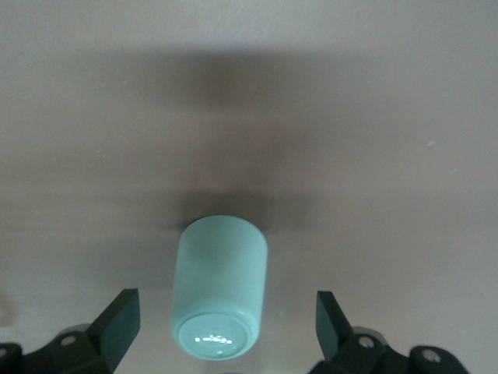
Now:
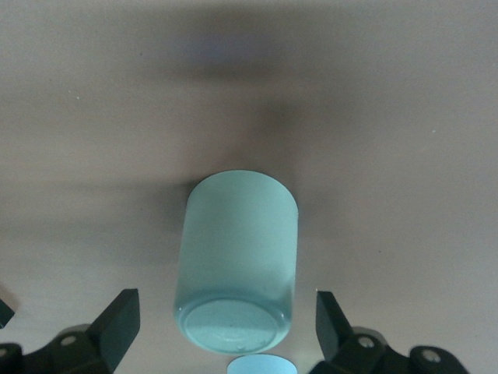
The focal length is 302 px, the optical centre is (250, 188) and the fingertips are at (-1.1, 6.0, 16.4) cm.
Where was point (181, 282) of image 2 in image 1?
[177, 299]
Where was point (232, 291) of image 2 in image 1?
[217, 307]
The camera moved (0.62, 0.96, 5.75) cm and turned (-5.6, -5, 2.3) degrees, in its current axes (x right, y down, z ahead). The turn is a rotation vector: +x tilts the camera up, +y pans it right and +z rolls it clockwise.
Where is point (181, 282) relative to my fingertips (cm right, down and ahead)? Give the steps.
Same point in image 1: (177, 299)
Lens distortion: small
Corrected for the turn = (177, 299) rotated by (5.6, 5, -2.3) degrees = (210, 267)
Disparity in x = 210 − 181 = 29 px
Pixels from centre = 210 − 250 = -40 px
Depth = (focal length × move right − pixels from centre × move ahead) / disparity = (302 × 0.62 − (-40) × 5.75) / 29 = (187.24 − (-230)) / 29 = 417.24 / 29 = 14.4 cm
Right of the camera = (x − centre x) × depth / focal length = (181 − 250) × 14.4 / 302 = -3.3 cm
Down from the camera = (y − centre y) × depth / focal length = (282 − 188) × 14.4 / 302 = 4.5 cm
From the fingertips = (right, down, depth) − fingertips = (-3.3, 4.5, 14.4) − (-1.1, 6.0, 16.4) = (-2.2, -1.5, -2.0) cm
Would closing now pinch that exact spot? maybe
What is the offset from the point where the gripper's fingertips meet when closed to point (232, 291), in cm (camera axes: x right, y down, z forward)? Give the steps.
Same point in image 1: (217, 307)
Lens distortion: small, but the point shifts too little to triangulate reliably
Estimated depth ≈ 13.1 cm
Right of the camera = (x − centre x) × depth / focal length = (232 − 250) × 13.1 / 302 = -0.8 cm
Down from the camera = (y − centre y) × depth / focal length = (291 − 188) × 13.1 / 302 = 4.5 cm
From the fingertips = (right, down, depth) − fingertips = (-0.8, 4.5, 13.1) − (-1.1, 6.0, 16.4) = (0.3, -1.5, -3.3) cm
Would closing now pinch that exact spot? no
